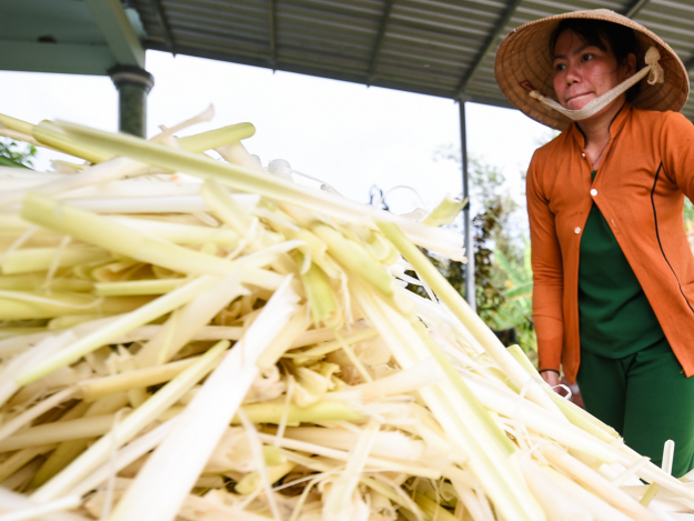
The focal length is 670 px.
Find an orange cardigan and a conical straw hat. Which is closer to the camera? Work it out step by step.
Orange cardigan: pixel (651, 233), depth ~ 138.3 cm
Conical straw hat: pixel (539, 68), depth ~ 157.4 cm
Comparison: 138.3 < 157.4
Closer to the camera: orange cardigan
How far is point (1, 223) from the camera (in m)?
0.730
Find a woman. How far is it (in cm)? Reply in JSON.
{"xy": [640, 233], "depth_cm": 137.9}
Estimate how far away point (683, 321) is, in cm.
136.9
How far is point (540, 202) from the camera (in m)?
1.532
